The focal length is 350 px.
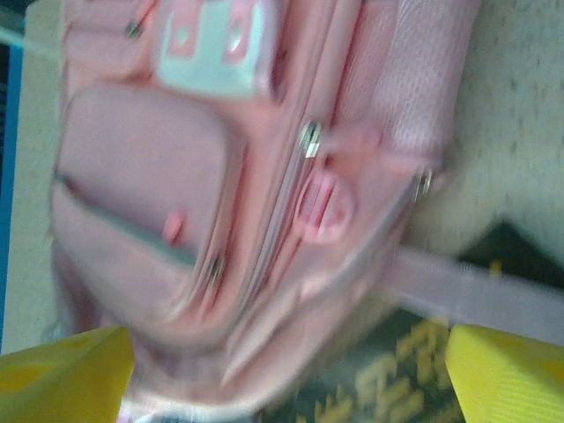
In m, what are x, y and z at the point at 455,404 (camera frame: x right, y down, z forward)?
(0.084, 0.092, 0.167)

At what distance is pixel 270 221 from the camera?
0.191 meters

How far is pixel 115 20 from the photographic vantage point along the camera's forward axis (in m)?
0.264

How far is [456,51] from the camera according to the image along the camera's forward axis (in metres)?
0.145

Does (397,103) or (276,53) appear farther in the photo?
(276,53)

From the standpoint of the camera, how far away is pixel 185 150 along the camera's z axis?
211 millimetres

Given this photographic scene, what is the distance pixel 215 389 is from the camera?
0.209m

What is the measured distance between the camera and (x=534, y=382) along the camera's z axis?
0.062 m

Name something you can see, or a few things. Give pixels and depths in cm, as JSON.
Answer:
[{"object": "pink strap", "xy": [476, 282], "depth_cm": 16.1}]

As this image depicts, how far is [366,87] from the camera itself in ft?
0.520

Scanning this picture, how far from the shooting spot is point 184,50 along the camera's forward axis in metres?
0.219

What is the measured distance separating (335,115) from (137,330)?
20.1 centimetres

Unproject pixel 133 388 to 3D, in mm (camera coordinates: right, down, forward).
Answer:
(-102, 117, 232)

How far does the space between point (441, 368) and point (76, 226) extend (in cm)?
27.4

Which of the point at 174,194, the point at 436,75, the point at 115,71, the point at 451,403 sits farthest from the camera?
the point at 115,71

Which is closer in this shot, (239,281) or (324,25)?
(324,25)

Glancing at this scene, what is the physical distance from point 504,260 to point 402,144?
73 millimetres

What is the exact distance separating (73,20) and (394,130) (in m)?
0.304
